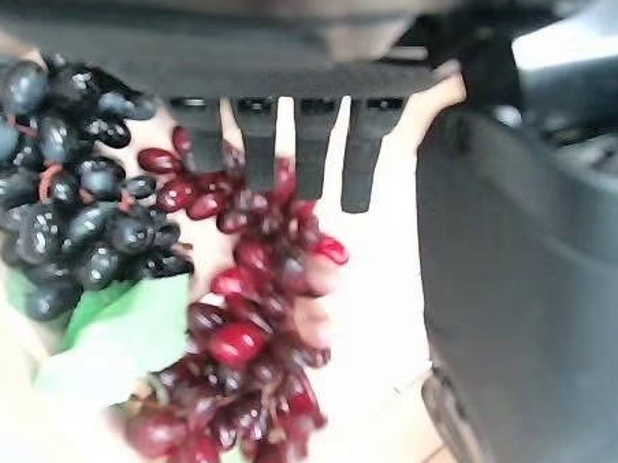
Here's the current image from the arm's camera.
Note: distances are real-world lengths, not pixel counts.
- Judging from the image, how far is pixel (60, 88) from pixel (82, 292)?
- 0.102 m
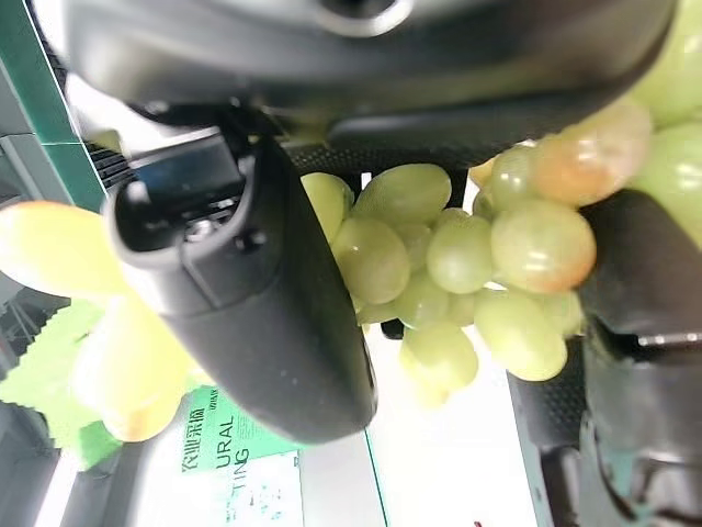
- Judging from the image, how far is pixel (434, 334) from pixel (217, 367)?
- 0.071 m
